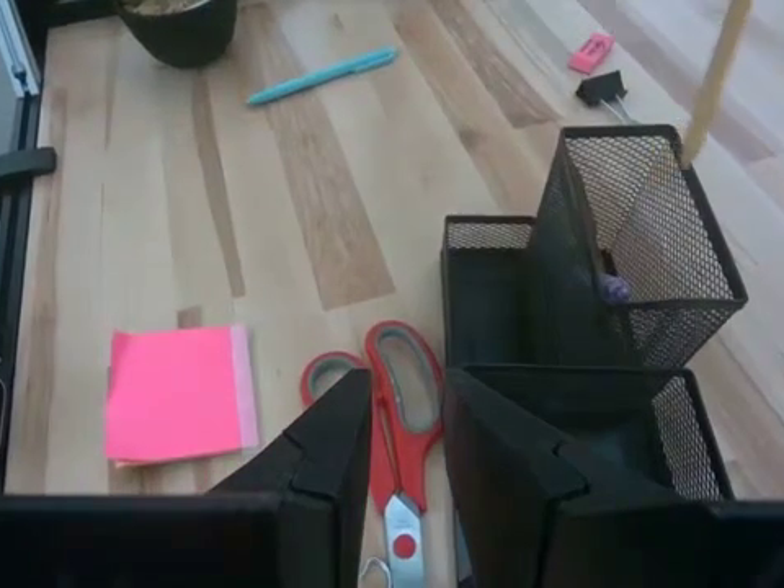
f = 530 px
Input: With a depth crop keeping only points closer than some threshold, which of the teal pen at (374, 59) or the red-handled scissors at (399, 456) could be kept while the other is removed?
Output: The red-handled scissors
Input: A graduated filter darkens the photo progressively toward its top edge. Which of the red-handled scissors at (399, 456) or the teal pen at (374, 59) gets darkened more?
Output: The teal pen
